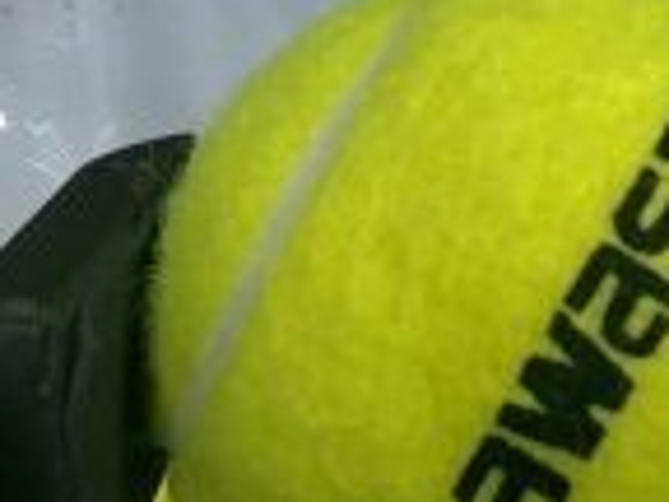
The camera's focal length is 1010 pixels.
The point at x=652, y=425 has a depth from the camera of 0.063 meters.
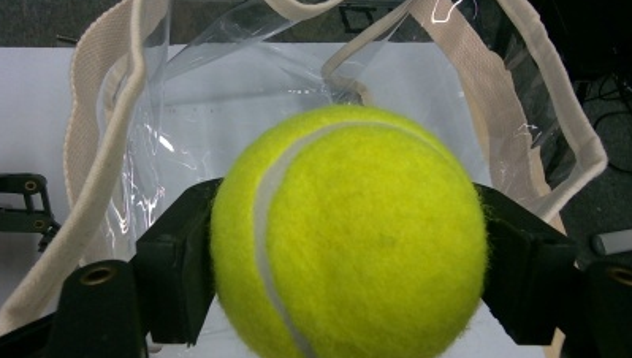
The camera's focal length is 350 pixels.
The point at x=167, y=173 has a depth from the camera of 0.300 meters.
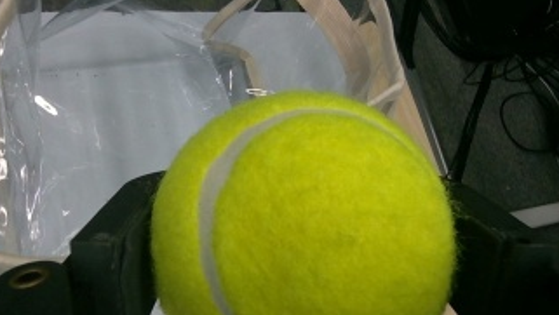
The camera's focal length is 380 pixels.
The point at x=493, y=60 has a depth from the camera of 1.544 meters.
